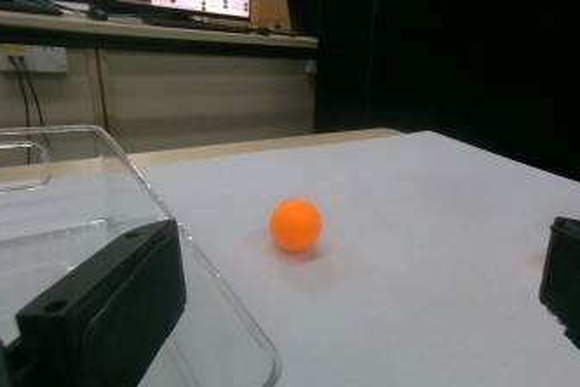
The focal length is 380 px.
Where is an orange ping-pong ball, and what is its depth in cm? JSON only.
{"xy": [295, 218], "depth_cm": 28.0}
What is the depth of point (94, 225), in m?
0.295
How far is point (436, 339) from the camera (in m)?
0.230
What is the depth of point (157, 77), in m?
1.429
